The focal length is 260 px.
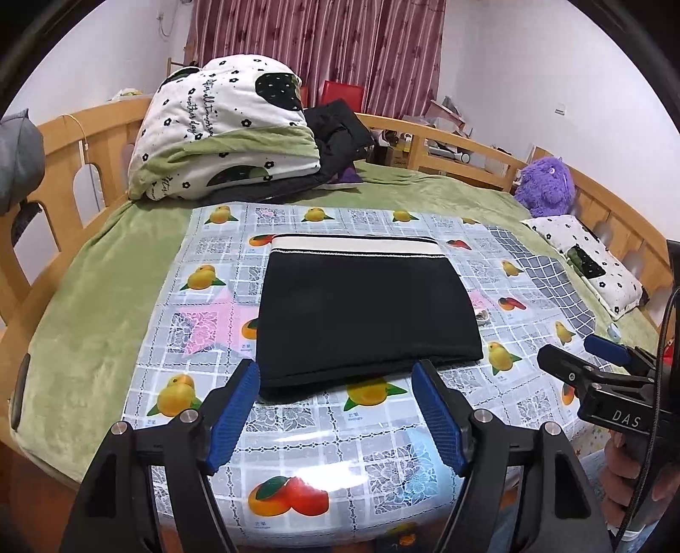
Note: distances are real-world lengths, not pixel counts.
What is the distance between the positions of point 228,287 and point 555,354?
1.486 feet

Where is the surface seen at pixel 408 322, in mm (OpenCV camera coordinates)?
(101, 38, 355)

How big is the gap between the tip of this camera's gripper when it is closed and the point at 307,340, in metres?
0.194

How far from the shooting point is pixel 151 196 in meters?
0.637

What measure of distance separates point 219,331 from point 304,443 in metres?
0.202

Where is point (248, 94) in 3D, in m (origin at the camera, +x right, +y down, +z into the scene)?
(-0.232, -0.537, 0.518)

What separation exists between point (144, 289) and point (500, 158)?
1641 mm

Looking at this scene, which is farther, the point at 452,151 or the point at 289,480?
the point at 452,151

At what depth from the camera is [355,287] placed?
39.9 cm

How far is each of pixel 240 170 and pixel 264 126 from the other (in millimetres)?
140

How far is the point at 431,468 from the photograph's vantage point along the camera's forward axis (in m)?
0.237

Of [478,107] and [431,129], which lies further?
[478,107]

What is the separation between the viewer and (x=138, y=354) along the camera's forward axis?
0.976ft

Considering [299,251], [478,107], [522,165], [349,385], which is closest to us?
[349,385]

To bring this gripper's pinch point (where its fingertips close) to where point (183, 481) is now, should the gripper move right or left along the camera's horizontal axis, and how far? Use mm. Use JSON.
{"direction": "left", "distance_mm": 41}

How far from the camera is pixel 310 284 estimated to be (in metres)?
0.399

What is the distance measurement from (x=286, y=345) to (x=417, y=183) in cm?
97.2

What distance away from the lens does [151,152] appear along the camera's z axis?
53.7 cm

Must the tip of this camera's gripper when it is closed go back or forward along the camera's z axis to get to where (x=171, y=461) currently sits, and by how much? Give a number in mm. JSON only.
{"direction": "back", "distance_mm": 77}

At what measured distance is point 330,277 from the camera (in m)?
0.410

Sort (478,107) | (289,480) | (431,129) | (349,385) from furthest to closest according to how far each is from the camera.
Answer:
1. (478,107)
2. (431,129)
3. (349,385)
4. (289,480)

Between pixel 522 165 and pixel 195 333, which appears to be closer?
pixel 195 333

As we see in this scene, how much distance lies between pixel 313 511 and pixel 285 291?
0.300 metres

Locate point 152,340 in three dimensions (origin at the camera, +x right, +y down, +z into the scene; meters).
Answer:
(-0.275, 0.068, 0.320)

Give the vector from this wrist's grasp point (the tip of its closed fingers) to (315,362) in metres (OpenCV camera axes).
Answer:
(-0.022, 0.042, 0.162)

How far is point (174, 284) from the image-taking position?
414 millimetres

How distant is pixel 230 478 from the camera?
0.685 ft
